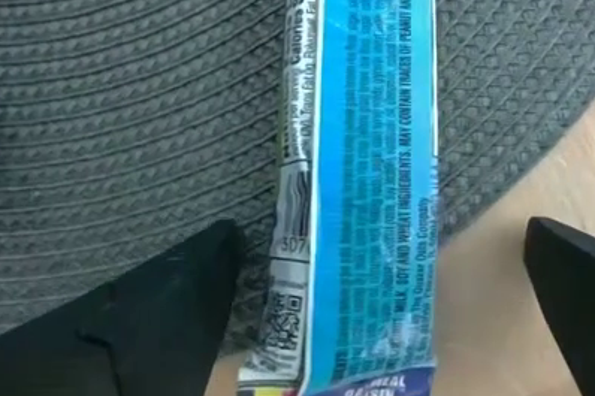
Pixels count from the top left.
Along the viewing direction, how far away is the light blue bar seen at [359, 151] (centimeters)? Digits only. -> 9.5
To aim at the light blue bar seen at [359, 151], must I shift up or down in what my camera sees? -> up
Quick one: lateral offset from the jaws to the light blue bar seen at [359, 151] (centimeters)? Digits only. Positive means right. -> -0.9
